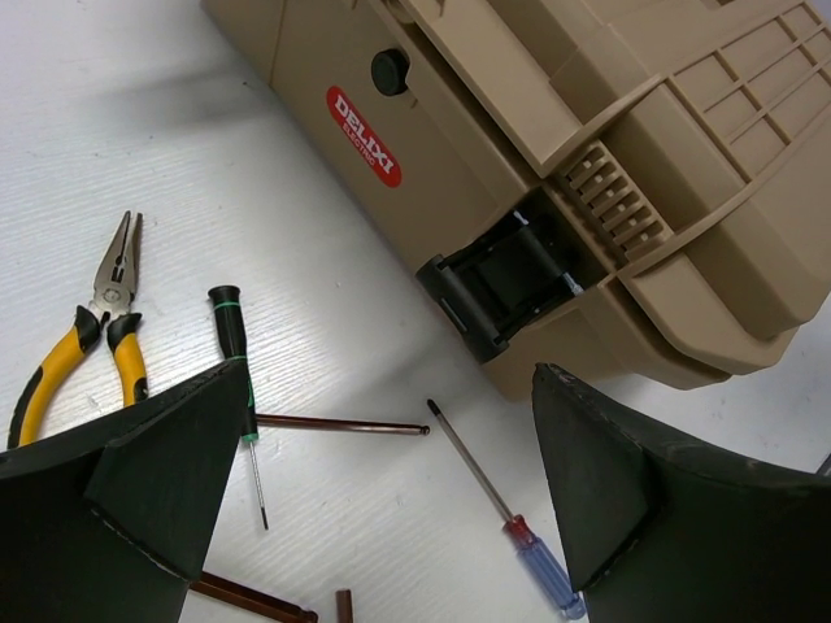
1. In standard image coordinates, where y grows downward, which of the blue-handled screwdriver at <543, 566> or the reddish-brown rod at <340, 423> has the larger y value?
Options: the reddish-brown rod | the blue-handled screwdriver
the blue-handled screwdriver
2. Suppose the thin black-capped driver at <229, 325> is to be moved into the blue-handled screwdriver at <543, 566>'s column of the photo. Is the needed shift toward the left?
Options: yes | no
no
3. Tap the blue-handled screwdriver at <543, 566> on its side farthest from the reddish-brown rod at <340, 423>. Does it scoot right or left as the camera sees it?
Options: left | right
left
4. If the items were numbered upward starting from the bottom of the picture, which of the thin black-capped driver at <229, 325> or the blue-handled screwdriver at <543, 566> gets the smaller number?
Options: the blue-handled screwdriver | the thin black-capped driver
the blue-handled screwdriver
